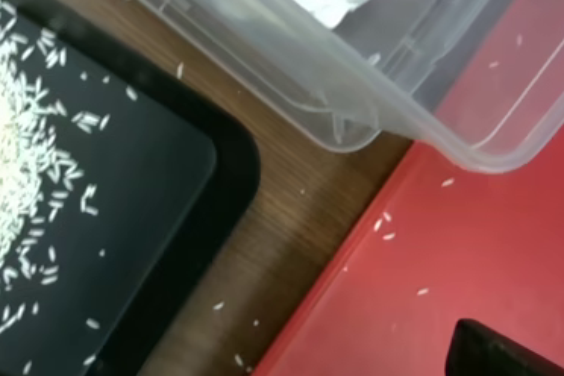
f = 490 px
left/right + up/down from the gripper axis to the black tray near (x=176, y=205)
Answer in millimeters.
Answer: 17 to the left, 46 down
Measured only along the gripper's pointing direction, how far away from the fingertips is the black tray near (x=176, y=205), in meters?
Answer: 0.134
